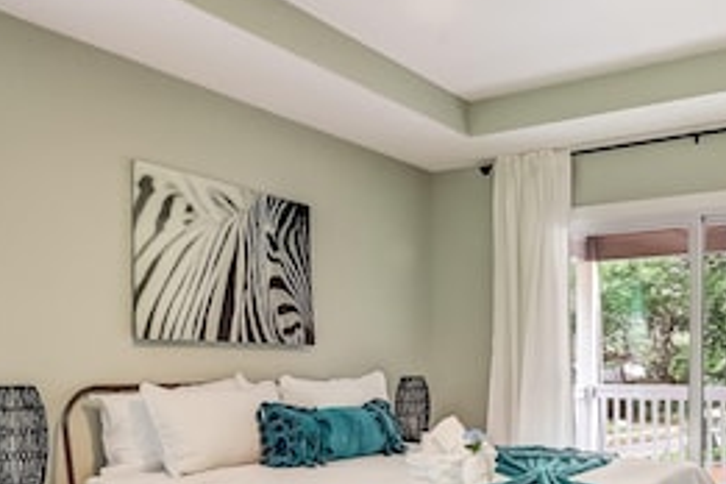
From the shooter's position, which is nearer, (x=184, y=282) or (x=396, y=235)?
(x=184, y=282)

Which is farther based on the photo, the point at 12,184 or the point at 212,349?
the point at 212,349

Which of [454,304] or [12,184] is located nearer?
[12,184]

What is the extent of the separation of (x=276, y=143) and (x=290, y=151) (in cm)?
11

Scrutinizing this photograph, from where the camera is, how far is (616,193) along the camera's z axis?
199 inches

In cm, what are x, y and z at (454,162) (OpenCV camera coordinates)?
(63, -51, 563)

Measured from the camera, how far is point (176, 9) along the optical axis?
3307 mm

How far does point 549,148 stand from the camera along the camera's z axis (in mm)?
5227

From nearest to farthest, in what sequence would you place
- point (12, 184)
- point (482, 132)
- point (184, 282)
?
point (12, 184) → point (184, 282) → point (482, 132)

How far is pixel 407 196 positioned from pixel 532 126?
1.13m

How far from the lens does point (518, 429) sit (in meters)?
5.01

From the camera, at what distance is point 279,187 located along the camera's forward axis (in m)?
4.60

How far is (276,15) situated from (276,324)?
63.1 inches

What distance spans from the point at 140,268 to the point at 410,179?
2428 millimetres

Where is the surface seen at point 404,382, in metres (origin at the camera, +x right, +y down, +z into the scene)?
(0.24, 0.82, 4.55)

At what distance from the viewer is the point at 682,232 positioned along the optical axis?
4866 millimetres

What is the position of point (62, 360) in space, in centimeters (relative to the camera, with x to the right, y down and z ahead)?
(-127, 51, 339)

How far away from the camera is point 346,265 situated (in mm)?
5045

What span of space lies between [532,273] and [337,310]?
1.29 metres

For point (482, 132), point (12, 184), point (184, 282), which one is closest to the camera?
point (12, 184)

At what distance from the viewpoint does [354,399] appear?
4.30m

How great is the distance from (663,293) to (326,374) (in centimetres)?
214

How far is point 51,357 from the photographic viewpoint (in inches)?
132
